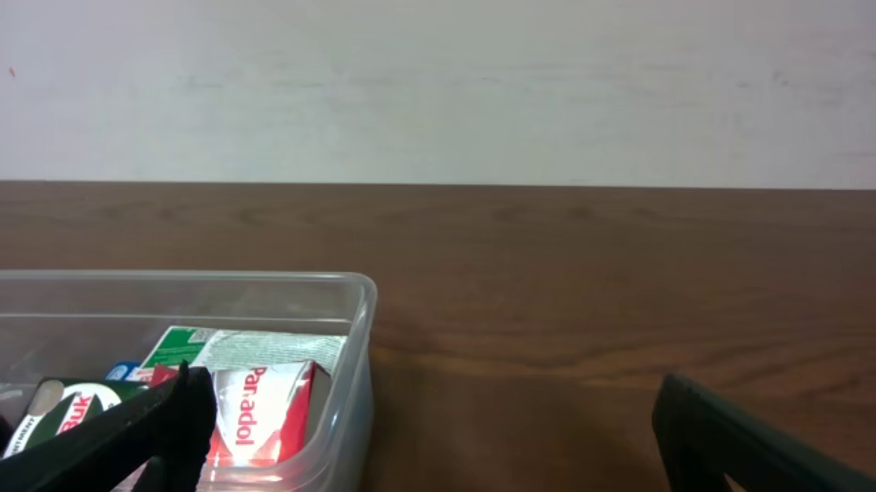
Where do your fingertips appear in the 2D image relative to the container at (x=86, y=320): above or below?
below
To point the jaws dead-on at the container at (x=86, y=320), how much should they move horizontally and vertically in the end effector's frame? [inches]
left by 9.6 inches / down by 4.1 inches
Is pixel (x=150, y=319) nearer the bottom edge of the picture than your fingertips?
no
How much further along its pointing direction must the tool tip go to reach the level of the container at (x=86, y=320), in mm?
184 millimetres
